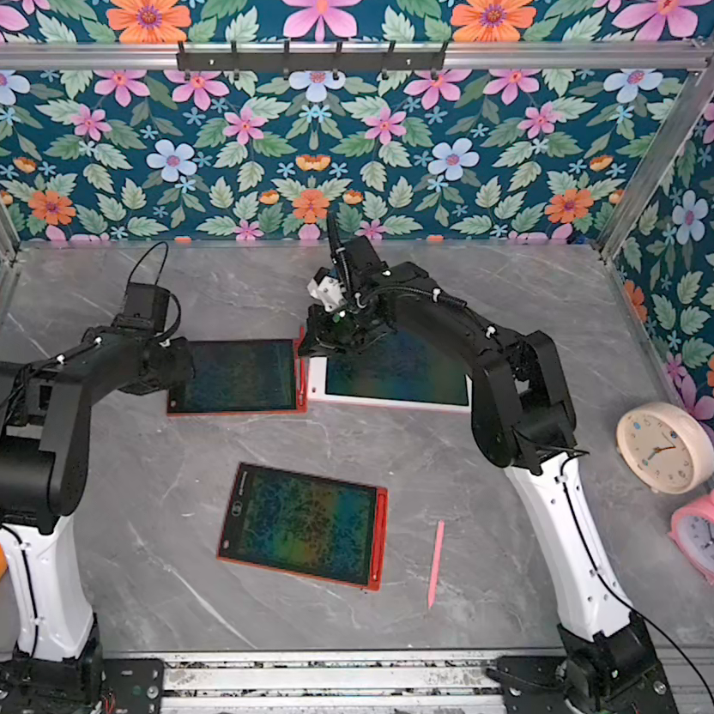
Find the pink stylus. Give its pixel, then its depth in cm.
(435, 568), 84.5 cm
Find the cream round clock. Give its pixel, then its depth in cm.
(667, 448), 87.1 cm
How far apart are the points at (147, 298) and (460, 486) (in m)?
0.53
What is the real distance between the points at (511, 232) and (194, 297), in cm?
64.1
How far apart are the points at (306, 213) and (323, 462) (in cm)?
48.8
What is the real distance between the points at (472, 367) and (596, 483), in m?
0.43
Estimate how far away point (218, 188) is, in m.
1.17
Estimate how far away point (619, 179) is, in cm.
115.4
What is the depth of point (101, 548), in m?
0.87
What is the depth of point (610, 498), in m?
0.91
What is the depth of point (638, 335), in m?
1.15
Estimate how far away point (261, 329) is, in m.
1.10
